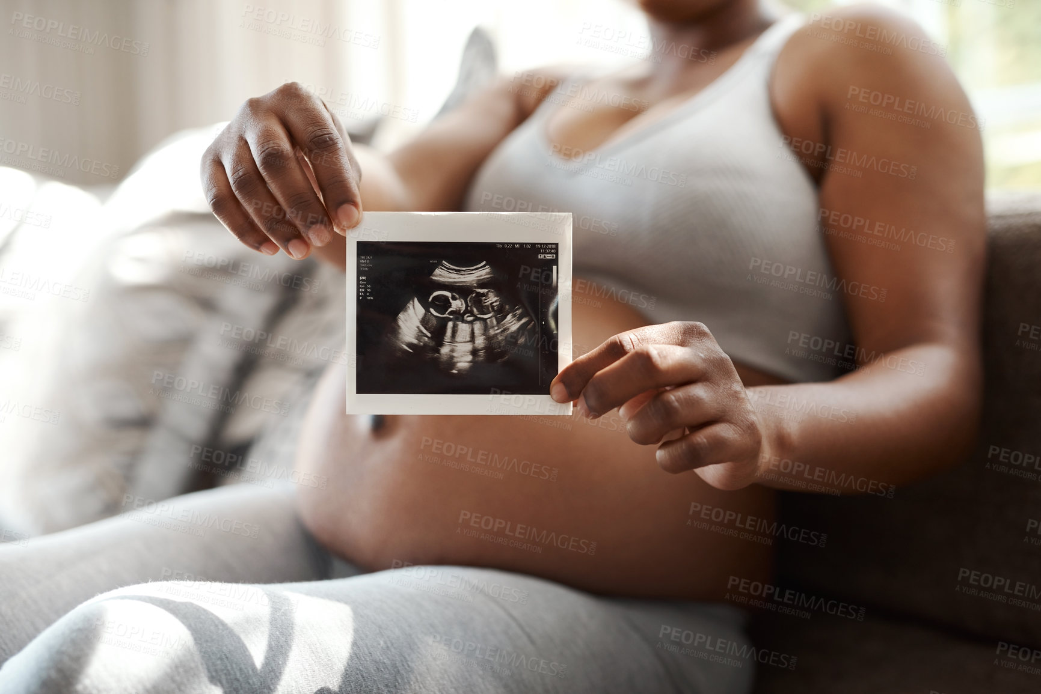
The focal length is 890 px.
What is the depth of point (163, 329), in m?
0.711
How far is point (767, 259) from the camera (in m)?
0.543
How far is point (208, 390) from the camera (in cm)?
70.9
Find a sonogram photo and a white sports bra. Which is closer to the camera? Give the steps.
Sonogram photo: at (457, 316), depth ≈ 43.7 cm
White sports bra: at (692, 217), depth ≈ 54.9 cm
Comparison: 43.7 < 54.9
Closer to the camera: sonogram photo
